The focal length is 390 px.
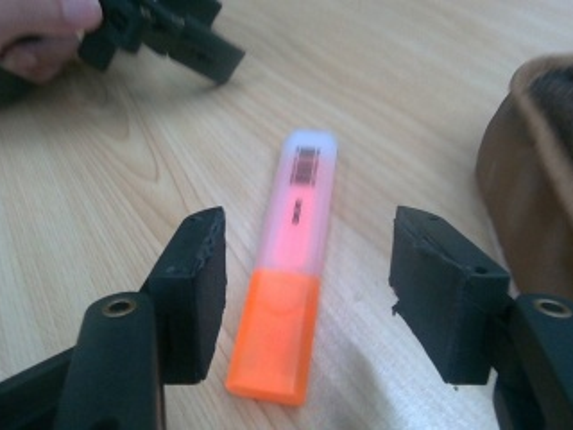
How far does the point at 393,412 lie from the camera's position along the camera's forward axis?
0.394 ft

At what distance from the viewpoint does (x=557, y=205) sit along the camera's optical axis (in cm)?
12.4

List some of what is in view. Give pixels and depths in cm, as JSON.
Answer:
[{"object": "highlighter", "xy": [289, 298], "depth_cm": 13.2}]

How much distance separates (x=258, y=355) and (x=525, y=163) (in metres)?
0.115

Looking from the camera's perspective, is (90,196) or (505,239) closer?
(505,239)

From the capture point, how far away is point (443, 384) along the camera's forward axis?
0.409 feet

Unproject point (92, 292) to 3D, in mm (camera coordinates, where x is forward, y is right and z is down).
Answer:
(150, -76, 31)

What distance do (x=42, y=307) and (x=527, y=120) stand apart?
0.195 meters

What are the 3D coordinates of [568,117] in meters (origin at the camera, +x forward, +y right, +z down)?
(0.137, 0.099, -0.034)

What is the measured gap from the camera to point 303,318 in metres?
0.128

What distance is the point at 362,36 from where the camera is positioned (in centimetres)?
26.7

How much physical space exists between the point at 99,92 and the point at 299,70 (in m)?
0.126

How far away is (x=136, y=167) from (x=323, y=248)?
4.20 inches

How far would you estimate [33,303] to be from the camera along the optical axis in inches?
5.82

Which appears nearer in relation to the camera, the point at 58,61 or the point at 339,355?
the point at 339,355

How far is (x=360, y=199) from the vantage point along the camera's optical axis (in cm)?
17.5

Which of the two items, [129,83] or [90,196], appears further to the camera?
[129,83]

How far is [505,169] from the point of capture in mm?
153
